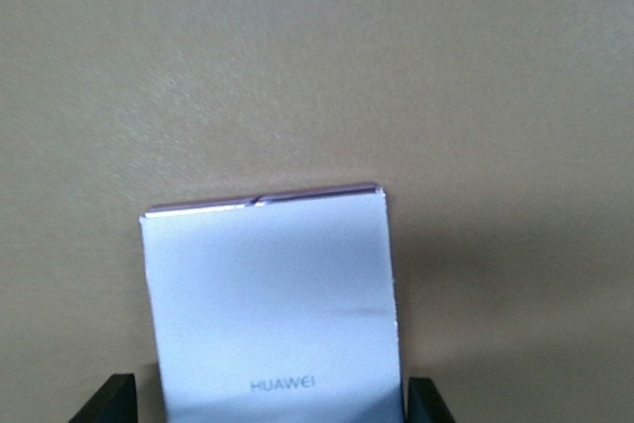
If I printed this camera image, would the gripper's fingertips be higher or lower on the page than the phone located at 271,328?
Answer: lower
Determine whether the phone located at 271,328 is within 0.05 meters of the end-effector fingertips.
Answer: yes
